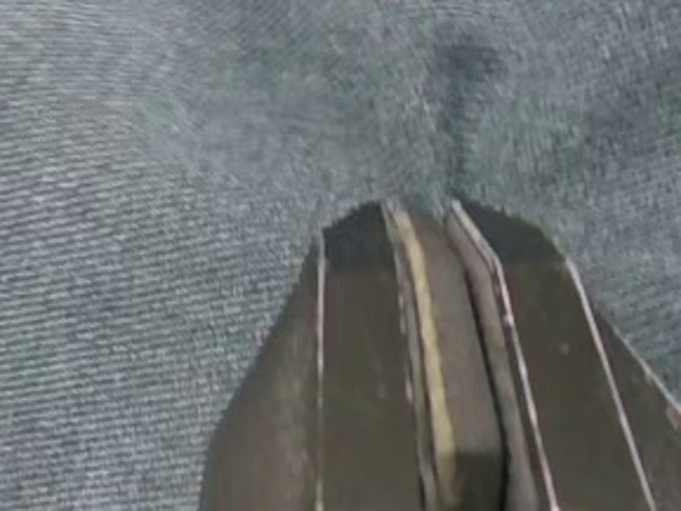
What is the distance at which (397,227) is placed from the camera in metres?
0.08

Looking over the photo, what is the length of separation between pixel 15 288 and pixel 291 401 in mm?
56

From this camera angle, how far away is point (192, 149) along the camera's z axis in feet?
0.36

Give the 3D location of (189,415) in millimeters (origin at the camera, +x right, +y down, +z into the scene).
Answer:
(-16, 17, 99)

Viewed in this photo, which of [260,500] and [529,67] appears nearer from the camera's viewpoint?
[260,500]

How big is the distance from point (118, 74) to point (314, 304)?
2.20 inches

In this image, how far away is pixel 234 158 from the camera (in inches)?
4.22

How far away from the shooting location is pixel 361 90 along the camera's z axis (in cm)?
10.5

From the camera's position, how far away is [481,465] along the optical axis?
2.44 inches

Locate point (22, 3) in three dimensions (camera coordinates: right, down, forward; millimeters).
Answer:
(-42, -33, 121)

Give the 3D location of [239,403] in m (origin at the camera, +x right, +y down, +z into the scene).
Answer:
(-0.007, 0.011, 0.068)

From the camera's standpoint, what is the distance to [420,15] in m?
0.10

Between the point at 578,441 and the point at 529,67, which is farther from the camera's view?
the point at 529,67

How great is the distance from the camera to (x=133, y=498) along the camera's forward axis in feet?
0.32

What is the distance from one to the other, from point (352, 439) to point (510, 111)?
4.9 centimetres

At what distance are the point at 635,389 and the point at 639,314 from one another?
2.3 cm

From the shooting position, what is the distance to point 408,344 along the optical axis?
0.222 feet

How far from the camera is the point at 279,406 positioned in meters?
0.07
